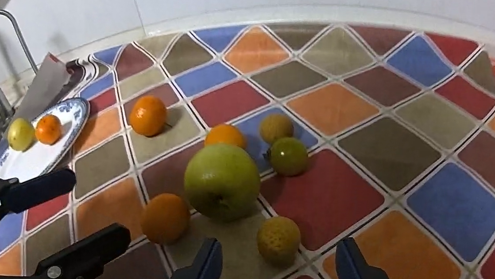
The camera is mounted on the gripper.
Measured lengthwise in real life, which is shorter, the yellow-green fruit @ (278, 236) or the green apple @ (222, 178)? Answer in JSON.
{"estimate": "yellow-green fruit"}
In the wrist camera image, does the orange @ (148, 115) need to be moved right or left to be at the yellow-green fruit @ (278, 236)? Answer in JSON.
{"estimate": "right"}
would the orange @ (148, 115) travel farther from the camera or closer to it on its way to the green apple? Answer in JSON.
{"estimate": "closer"}
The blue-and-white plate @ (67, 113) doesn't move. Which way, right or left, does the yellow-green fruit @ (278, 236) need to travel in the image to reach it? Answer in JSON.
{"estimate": "left"}
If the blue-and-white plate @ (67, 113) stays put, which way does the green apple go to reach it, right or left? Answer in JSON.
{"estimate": "left"}
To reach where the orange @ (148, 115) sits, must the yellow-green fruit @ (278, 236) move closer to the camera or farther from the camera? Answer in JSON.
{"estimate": "farther"}
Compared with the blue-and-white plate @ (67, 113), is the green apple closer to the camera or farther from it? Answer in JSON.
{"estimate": "closer"}
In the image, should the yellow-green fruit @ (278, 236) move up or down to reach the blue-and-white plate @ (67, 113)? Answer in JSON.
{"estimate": "up"}
